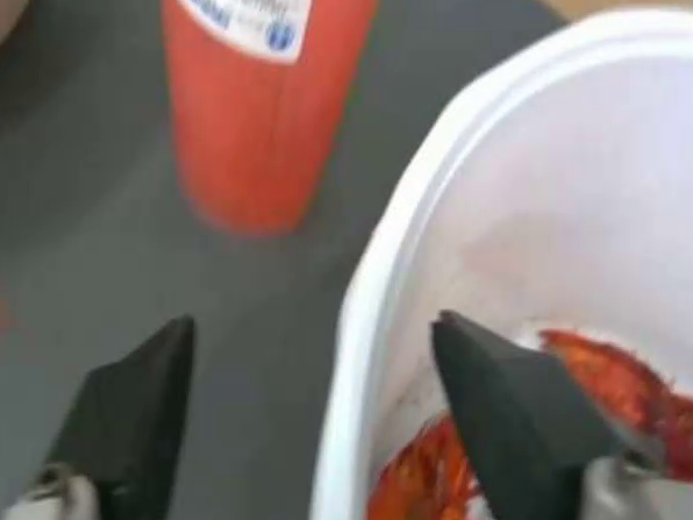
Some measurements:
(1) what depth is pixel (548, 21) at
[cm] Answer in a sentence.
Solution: The range from the camera to pixel (548, 21) is 31.3cm.
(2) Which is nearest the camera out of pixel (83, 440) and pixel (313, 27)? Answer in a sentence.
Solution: Looking at pixel (83, 440) and pixel (313, 27), the camera sits closer to pixel (83, 440).
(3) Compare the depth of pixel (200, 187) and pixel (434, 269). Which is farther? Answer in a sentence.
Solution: For pixel (200, 187) versus pixel (434, 269), the deeper object is pixel (200, 187).
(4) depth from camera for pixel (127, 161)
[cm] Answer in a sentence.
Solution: In camera coordinates, pixel (127, 161) has a depth of 20.8cm.
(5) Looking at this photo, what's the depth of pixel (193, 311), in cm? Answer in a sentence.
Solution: Pixel (193, 311) is at a depth of 19.0cm.
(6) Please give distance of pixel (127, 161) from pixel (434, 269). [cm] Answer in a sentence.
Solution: A string stretched from pixel (127, 161) to pixel (434, 269) would measure 12.7cm.
